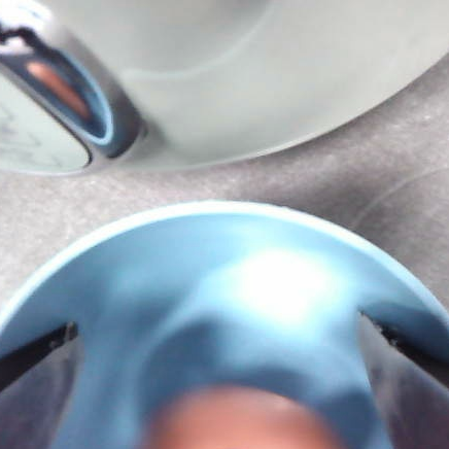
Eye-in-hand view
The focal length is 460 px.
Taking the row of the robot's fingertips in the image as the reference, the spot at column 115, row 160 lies above it.
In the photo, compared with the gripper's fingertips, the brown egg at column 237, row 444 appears lower.
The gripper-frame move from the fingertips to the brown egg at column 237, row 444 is 0.1 inches to the right, 0.7 inches down and 0.9 inches back.
